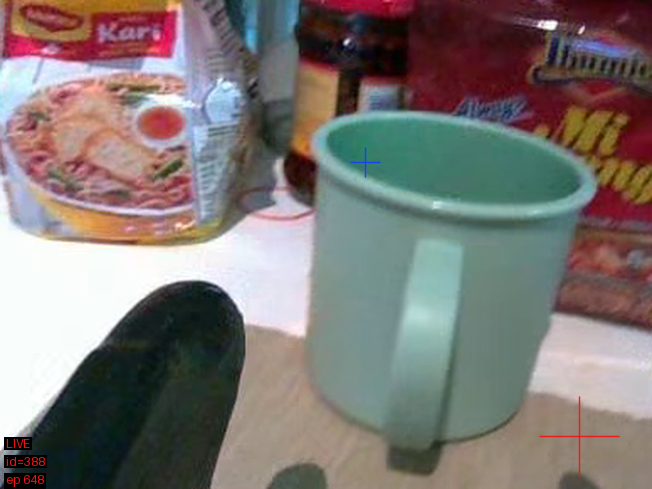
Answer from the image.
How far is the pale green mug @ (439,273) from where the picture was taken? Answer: 165 mm
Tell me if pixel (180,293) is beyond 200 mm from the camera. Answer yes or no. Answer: No
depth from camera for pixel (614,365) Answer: 243 mm
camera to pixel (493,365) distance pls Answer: 190 mm
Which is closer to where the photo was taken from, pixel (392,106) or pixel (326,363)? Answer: Pixel (326,363)
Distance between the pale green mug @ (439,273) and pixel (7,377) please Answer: 143 mm
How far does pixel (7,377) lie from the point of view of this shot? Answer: 222 mm
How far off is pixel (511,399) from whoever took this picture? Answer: 205 mm
